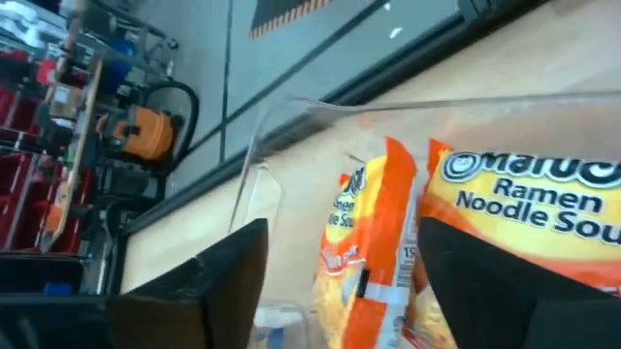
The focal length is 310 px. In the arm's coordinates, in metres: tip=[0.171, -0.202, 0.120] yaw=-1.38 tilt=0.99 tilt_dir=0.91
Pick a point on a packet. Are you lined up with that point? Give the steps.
Packet: pixel (363, 276)
Going straight down, the gripper lands at: (392, 237)
Error right in the picture ≈ -0.013 m
Error up in the picture ≈ -0.015 m
Picture right, in the arm's axes = (cos(yaw), sin(yaw)) = (cos(-1.38), sin(-1.38)) = (0.190, -0.982)
Picture up, in the arm's axes = (-sin(yaw), cos(yaw)) = (0.982, 0.190)
Move = error right · picture right + error up · picture up = -0.013 · (0.190, -0.982) + (-0.015) · (0.982, 0.190) = (-0.017, 0.010) m
Goal = tip + move = (0.171, -0.202) + (-0.017, 0.010) = (0.154, -0.192) m
Length of the move = √((-0.017)² + 0.010²) = 0.01972 m
Lined up (within 0.02 m)? 0.01972 < 0.02, so yes
